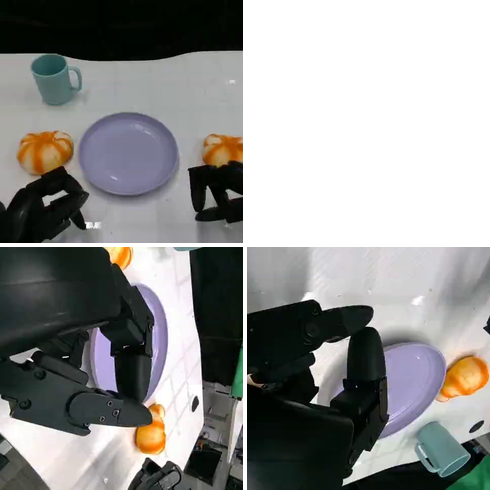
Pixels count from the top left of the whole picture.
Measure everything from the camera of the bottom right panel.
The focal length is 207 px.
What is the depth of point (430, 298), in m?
0.253
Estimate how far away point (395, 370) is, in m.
0.299
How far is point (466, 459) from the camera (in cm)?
42.7
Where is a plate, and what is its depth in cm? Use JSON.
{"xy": [415, 376], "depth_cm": 32.7}
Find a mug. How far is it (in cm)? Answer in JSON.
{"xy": [442, 450], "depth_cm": 42.1}
